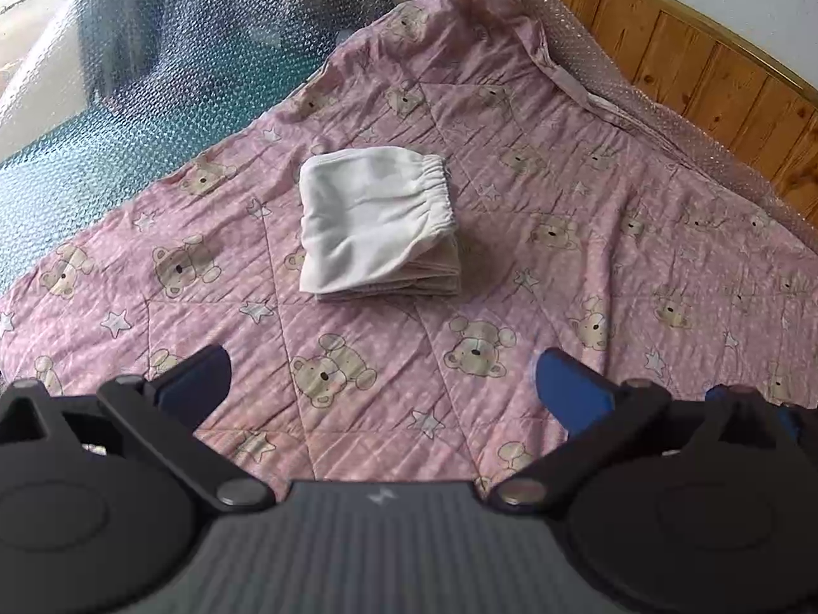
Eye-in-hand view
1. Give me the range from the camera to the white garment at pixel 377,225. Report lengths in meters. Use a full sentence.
From the viewpoint of this photo, the white garment at pixel 377,225 is 0.394 meters away.
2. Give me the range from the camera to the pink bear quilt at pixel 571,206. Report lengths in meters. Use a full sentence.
From the viewpoint of this photo, the pink bear quilt at pixel 571,206 is 0.532 meters away.
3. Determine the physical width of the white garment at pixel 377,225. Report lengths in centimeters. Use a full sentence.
The breadth of the white garment at pixel 377,225 is about 12.8 centimeters.
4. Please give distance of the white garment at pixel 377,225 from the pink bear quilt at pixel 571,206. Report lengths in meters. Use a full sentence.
In the real scene, the white garment at pixel 377,225 and the pink bear quilt at pixel 571,206 are separated by 0.268 meters, point to point.
